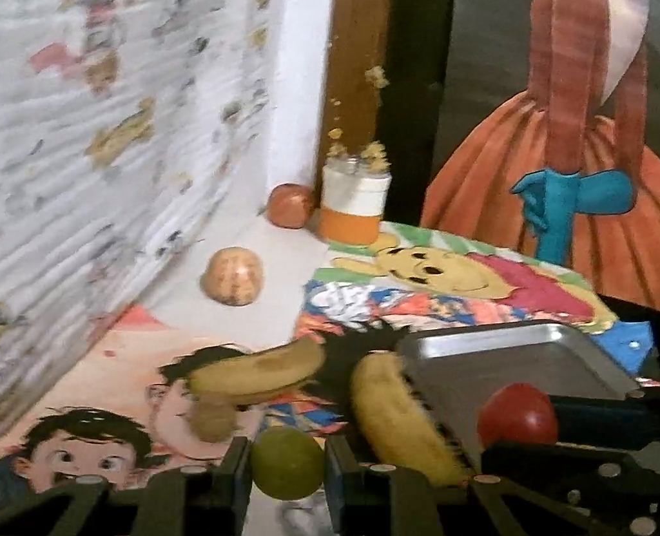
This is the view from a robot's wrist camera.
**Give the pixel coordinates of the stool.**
No stool in view

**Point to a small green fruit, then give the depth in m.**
(x=286, y=462), 0.134 metres

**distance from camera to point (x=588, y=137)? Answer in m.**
Approximately 0.787 metres

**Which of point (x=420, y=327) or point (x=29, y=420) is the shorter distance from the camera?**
Point (x=29, y=420)

